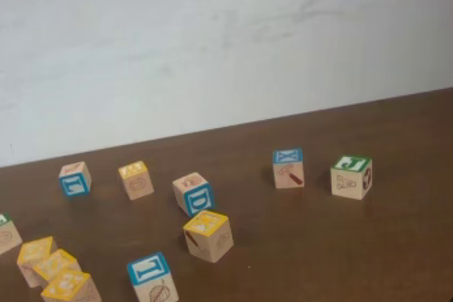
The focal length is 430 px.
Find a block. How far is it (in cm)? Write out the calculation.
Pixel: (150, 276)
Endpoints: (134, 290), (169, 276)
Span in pixels = sqrt((169 - 134)^2 + (290 - 276)^2) = 38 px
True span ≈ 2.9 cm
Depth = focal length * true span / span in pixels = 430 * 2.9 / 38 = 32.8 cm
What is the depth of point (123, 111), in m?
0.623
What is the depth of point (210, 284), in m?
0.351
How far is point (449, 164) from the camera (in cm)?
42.6
